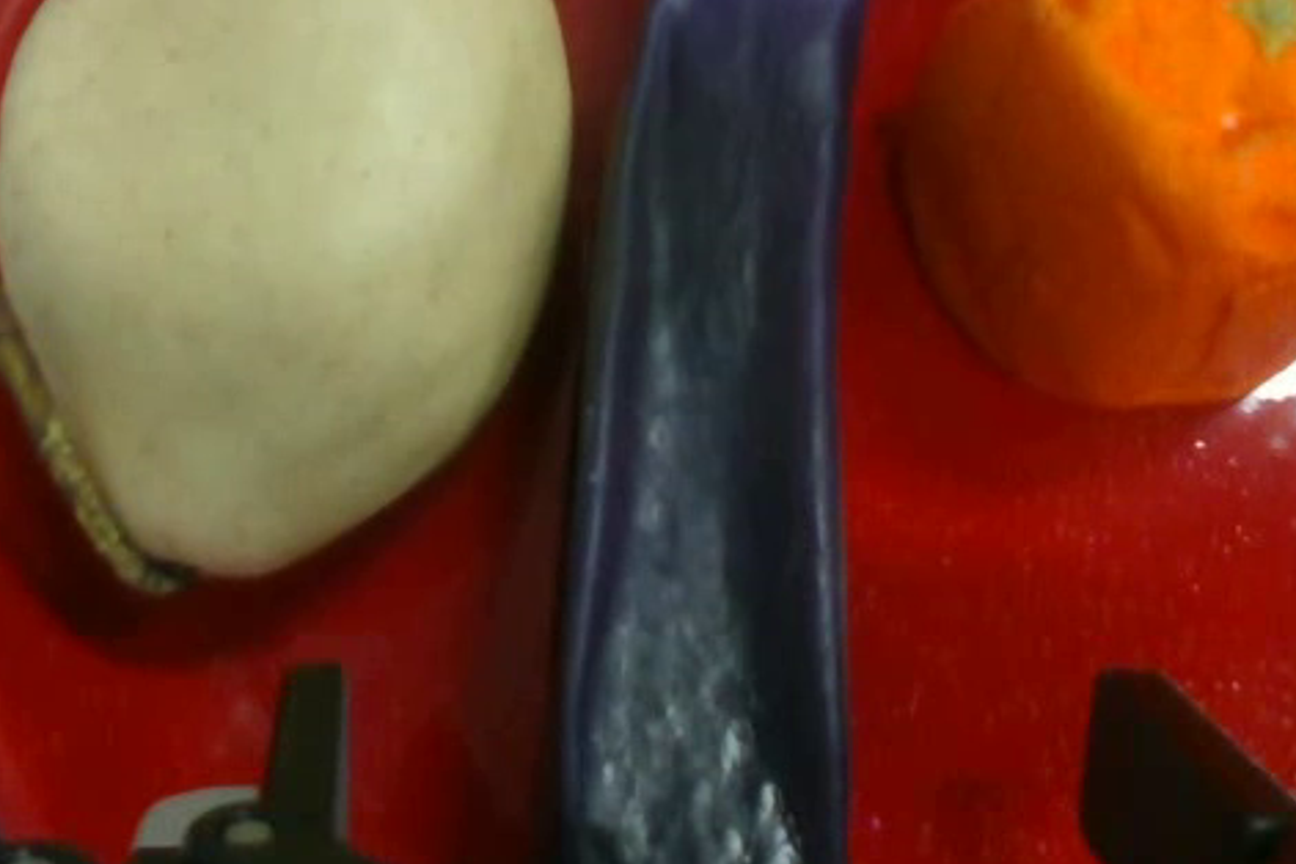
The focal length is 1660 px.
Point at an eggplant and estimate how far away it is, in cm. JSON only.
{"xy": [705, 584], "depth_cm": 19.9}
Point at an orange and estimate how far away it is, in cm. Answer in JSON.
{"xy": [1118, 155], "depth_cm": 19.3}
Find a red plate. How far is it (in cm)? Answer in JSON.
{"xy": [980, 584], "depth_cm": 22.7}
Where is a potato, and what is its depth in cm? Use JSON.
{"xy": [271, 199], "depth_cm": 19.4}
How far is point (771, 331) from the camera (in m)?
0.21
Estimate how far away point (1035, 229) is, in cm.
20.9
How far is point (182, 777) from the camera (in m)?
0.23
